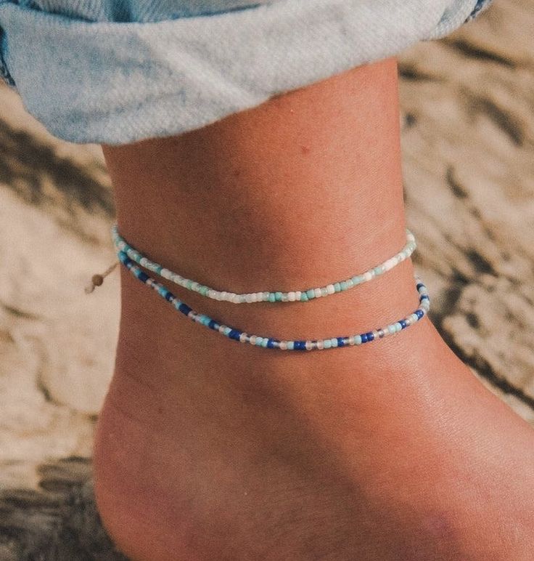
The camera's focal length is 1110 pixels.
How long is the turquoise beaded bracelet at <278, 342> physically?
7.8 centimetres
